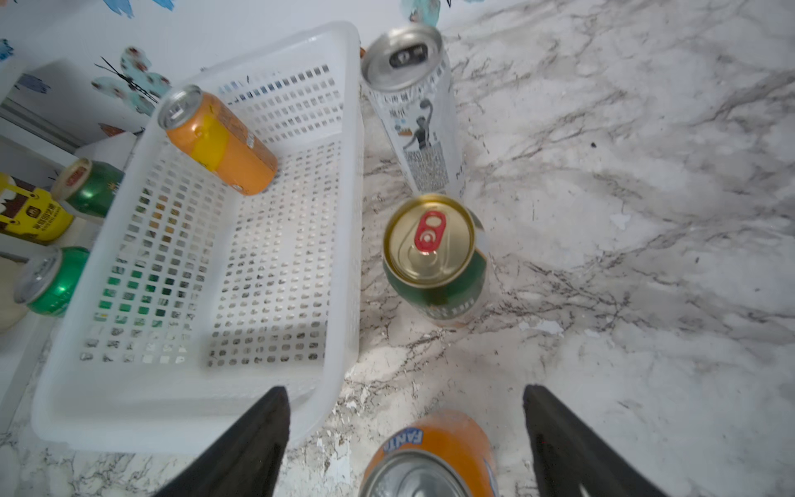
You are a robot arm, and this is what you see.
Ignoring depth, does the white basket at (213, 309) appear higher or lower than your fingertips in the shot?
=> higher
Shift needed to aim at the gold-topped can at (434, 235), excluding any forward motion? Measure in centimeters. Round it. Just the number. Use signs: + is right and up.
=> +2, +2
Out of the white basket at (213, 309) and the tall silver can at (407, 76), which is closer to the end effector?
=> tall silver can
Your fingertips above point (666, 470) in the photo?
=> yes
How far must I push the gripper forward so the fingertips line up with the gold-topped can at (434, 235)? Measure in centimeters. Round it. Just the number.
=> 8
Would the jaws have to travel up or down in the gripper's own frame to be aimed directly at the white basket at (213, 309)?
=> down
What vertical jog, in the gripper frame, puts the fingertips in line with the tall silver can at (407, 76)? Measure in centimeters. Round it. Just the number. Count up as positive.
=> +10
